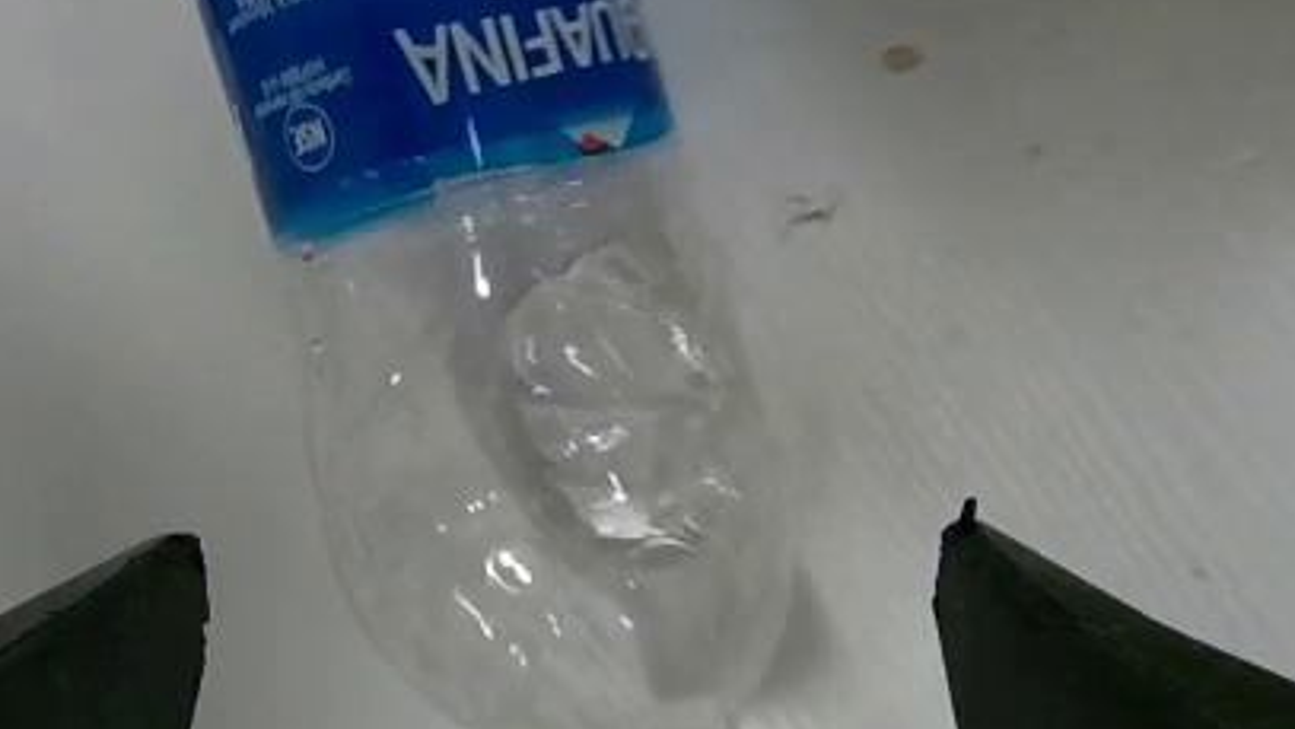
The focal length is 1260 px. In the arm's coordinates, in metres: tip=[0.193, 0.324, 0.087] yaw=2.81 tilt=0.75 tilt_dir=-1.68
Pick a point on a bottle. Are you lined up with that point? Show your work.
Bottle: at (548, 472)
Going straight down, the gripper lands at: (661, 453)
Error right in the picture ~ -0.020 m
Error up in the picture ~ -0.004 m
Picture right, in the arm's axes = (cos(yaw), sin(yaw)) = (cos(2.81), sin(2.81)) = (-0.946, 0.326)
Picture up, in the arm's axes = (-sin(yaw), cos(yaw)) = (-0.326, -0.946)
Move = error right * picture right + error up * picture up = -0.020 * (-0.946, 0.326) + (-0.004) * (-0.326, -0.946) = (0.020, -0.003) m
Target = tip + move = (0.193, 0.324) + (0.020, -0.003) = (0.213, 0.321) m
Length of the move = sqrt(0.020**2 + (-0.003)**2) = 0.02022 m
Lined up (within 0.02 m)? 0.02022 >= 0.02, so no
